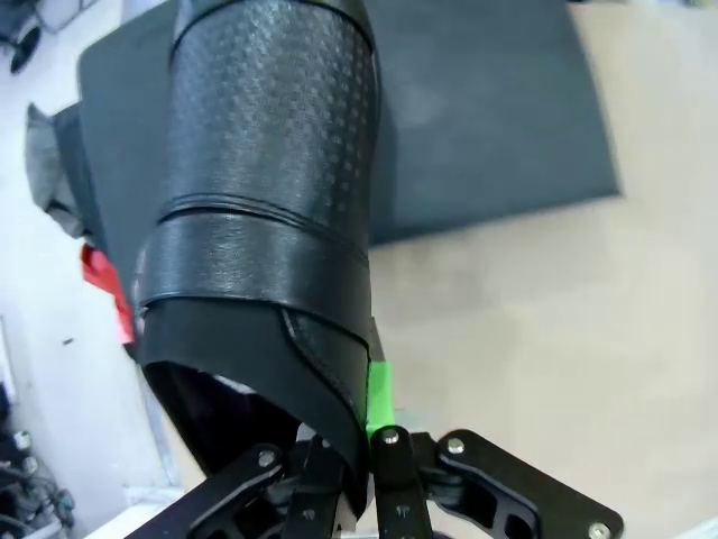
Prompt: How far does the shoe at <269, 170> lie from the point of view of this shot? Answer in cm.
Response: roughly 9.9 cm

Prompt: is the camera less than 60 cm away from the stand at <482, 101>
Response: yes

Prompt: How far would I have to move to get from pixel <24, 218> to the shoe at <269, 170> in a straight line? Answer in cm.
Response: roughly 232.9 cm

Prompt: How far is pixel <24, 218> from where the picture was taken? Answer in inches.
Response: roughly 63.3 in

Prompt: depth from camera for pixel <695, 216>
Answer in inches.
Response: roughly 12.0 in

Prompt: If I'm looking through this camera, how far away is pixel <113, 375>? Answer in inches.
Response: roughly 57.8 in

